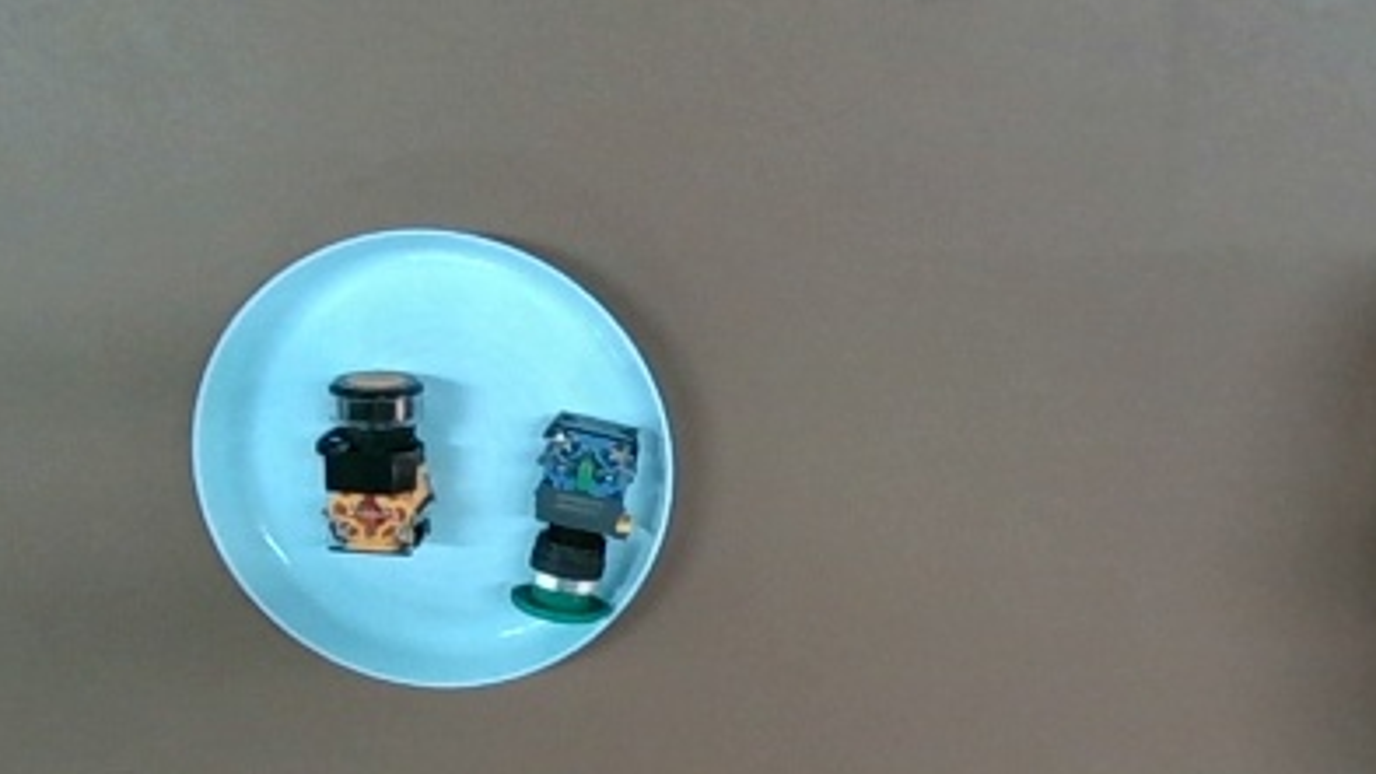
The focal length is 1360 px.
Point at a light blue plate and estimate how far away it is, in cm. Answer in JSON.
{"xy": [505, 337], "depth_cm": 53.4}
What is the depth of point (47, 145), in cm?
51.2
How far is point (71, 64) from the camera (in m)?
0.51
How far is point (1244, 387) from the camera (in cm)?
55.8
